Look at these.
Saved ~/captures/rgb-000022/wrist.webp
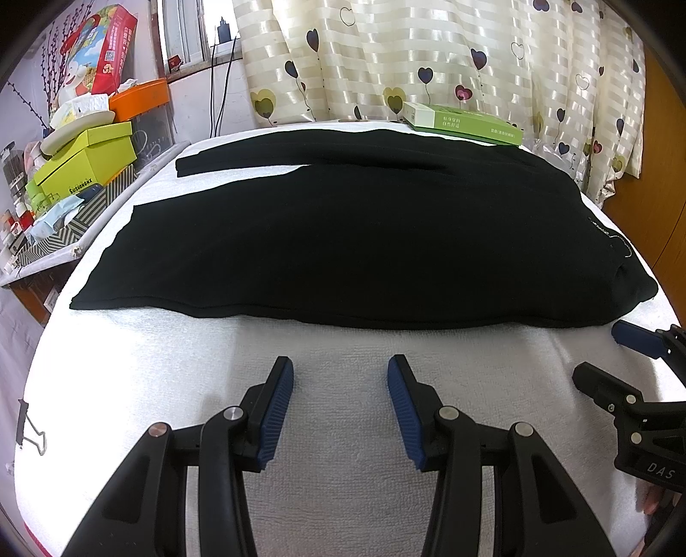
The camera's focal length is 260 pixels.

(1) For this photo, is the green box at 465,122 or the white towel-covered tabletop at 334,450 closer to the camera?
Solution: The white towel-covered tabletop
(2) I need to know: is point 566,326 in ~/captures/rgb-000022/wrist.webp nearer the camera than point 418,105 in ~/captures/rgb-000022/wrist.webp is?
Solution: Yes
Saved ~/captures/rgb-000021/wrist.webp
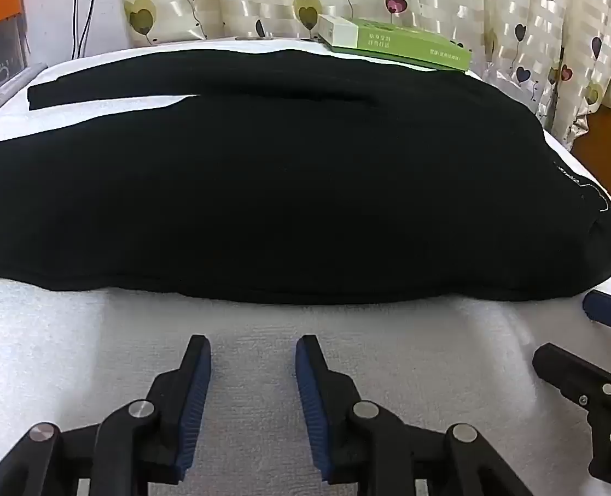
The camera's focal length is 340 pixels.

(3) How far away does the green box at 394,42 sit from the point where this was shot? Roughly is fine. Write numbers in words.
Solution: Forty-four centimetres
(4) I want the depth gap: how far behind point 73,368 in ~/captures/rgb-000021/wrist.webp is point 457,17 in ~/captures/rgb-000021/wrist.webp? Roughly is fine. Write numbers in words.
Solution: Forty-eight centimetres
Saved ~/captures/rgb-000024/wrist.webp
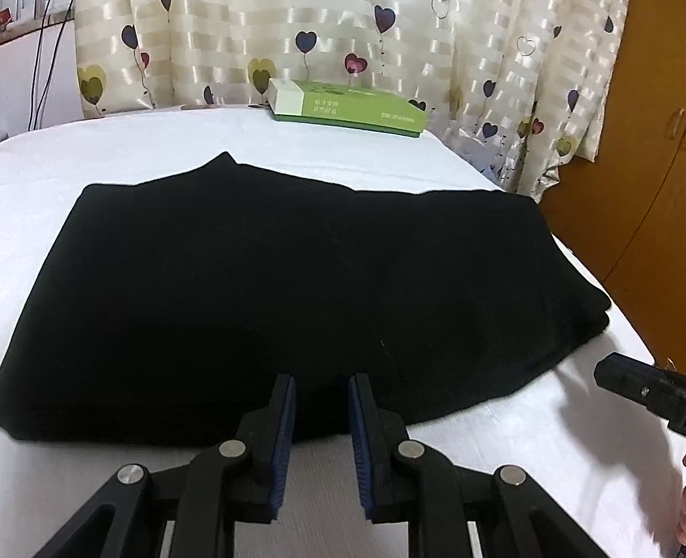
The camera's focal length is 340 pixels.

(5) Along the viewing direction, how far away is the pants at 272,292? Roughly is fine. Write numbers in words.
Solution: Eighteen centimetres
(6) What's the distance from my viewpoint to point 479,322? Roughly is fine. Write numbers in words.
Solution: Twenty centimetres
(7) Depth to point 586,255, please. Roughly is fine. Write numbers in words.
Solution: Seventy-eight centimetres
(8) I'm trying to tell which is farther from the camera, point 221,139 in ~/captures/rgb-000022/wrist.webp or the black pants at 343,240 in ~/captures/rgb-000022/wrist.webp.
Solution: Point 221,139 in ~/captures/rgb-000022/wrist.webp
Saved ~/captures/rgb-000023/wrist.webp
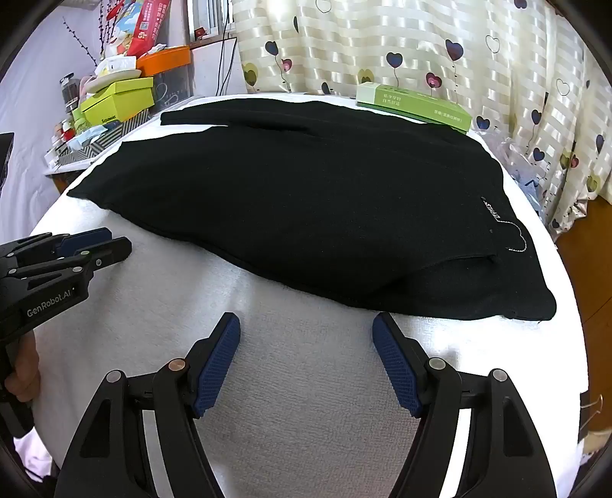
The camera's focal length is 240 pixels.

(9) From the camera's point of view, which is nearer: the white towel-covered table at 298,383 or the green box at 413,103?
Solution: The white towel-covered table
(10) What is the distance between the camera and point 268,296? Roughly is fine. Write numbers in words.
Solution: Thirteen centimetres
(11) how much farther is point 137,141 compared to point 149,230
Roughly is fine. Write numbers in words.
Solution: Fourteen centimetres
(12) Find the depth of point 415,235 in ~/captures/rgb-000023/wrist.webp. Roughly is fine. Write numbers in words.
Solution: Fifteen centimetres
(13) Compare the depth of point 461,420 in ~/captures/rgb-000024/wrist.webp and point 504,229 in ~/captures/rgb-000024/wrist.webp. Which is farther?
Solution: Point 504,229 in ~/captures/rgb-000024/wrist.webp
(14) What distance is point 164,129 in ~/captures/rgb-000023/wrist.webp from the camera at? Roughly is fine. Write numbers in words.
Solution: Thirty-six centimetres
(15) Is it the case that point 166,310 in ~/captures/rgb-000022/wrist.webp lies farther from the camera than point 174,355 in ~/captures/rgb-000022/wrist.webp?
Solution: Yes
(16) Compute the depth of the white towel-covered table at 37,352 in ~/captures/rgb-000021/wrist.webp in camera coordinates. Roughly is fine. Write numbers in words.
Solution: Eleven centimetres
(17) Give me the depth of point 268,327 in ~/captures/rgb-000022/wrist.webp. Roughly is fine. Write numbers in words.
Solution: Fourteen centimetres
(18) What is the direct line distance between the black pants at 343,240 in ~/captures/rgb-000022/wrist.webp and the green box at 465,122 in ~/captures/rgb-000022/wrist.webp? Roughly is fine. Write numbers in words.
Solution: Forty-three centimetres
